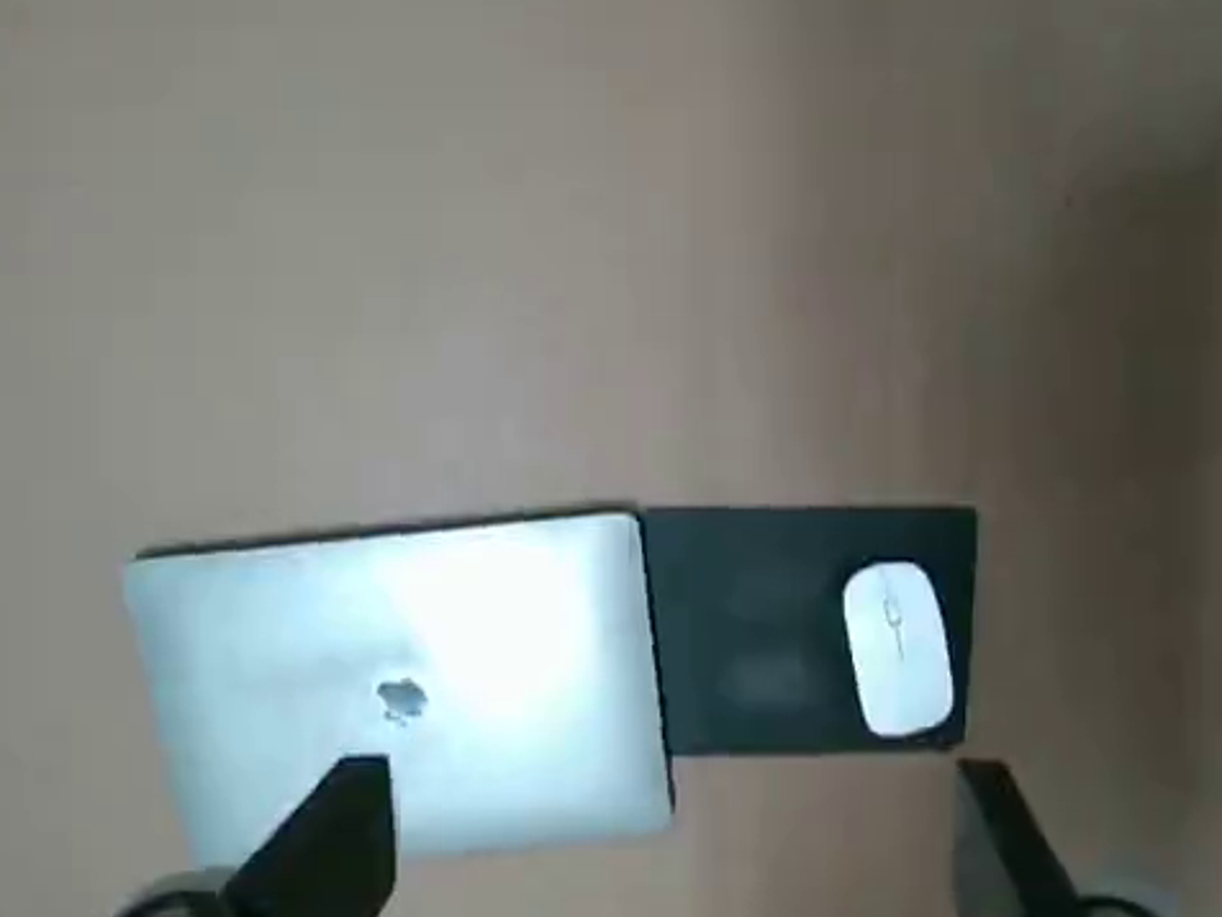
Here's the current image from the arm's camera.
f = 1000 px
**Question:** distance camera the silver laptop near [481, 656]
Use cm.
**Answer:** 59.9 centimeters

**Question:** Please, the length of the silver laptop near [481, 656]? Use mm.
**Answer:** 303 millimeters

